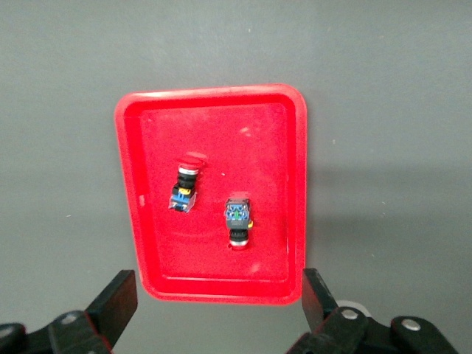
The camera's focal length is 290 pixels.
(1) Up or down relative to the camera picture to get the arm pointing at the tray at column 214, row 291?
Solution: Down.
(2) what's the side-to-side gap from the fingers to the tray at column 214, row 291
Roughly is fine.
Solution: 3 cm to the left.
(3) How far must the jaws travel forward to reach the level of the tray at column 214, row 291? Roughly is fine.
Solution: 30 cm.
